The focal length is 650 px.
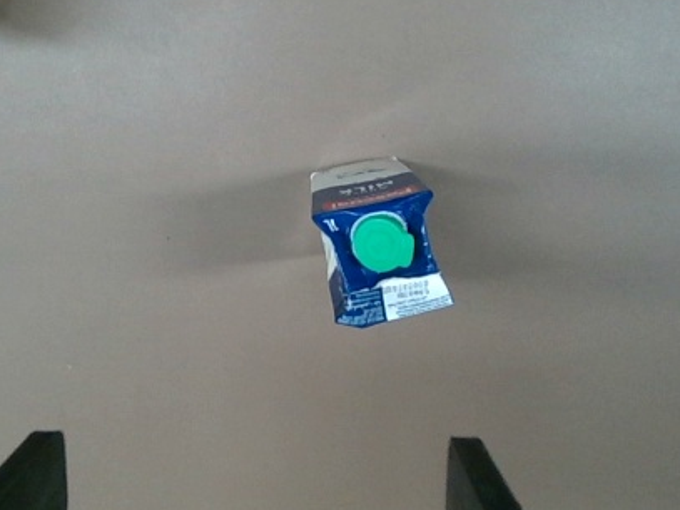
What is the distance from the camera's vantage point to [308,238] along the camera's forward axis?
57.1 cm

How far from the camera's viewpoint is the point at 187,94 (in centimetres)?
53.3

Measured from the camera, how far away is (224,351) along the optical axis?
59.3 cm

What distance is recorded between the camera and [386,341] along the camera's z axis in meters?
0.600

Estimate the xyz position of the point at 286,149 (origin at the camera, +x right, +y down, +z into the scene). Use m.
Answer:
(-0.046, -0.090, 0.550)

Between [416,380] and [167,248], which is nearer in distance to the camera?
[167,248]

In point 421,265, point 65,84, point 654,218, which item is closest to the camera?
point 421,265

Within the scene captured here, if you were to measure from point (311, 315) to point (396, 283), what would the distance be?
8.82 inches

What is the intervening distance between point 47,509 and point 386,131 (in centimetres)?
45.3

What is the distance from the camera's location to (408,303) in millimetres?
376

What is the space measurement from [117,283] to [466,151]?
0.329 meters

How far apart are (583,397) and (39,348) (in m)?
0.508

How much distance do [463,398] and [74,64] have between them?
17.97 inches

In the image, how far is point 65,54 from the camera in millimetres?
519

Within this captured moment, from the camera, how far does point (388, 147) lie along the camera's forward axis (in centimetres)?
55.5

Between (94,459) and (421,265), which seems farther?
(94,459)

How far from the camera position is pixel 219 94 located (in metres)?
0.535

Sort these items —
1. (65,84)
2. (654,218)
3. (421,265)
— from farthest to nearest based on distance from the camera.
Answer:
(654,218)
(65,84)
(421,265)

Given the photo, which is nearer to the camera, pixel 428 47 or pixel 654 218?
pixel 428 47

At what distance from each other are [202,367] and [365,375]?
15.0cm

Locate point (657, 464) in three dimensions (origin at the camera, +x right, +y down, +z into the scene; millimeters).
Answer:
(304, 200, 647)

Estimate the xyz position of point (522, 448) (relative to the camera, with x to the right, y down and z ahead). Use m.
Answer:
(0.172, 0.184, 0.635)

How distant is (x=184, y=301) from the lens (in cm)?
57.9
